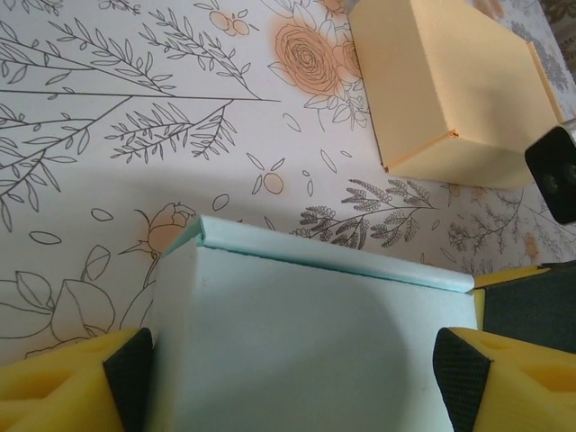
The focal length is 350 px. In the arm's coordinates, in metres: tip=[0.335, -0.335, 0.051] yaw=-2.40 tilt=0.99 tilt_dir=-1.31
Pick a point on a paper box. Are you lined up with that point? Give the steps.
Paper box: at (461, 98)
Going straight down, the gripper lands at: (297, 344)
Offset right in the picture ≈ 0.088 m
Offset up in the picture ≈ 0.112 m
Picture right, in the arm's axes = (cos(yaw), sin(yaw)) = (cos(-2.40), sin(-2.40)) = (-0.737, -0.675)
Picture up, in the arm's axes = (-sin(yaw), cos(yaw)) = (0.675, -0.737)
Move = offset right × picture right + offset up × picture up = 0.088 × (-0.737, -0.675) + 0.112 × (0.675, -0.737) = (0.011, -0.142) m
Goal = tip + move = (0.335, -0.335) + (0.011, -0.142) = (0.346, -0.477) m
Distance to move = √(0.011² + (-0.142)²) = 0.142 m
Lined up (within 0.02 m)? 0.142 ≥ 0.02, so no
